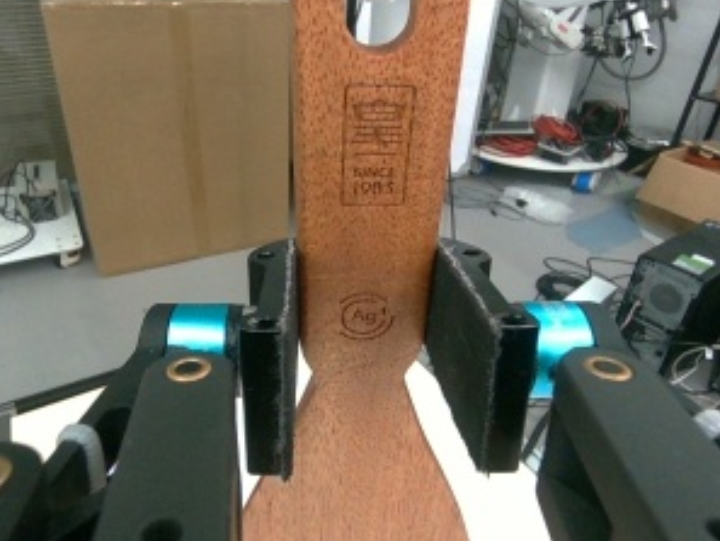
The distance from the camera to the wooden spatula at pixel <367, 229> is 0.3 ft.
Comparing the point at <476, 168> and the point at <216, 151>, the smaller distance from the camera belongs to the point at <216, 151>.
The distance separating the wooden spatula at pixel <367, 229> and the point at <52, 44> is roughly 5.6 ft.
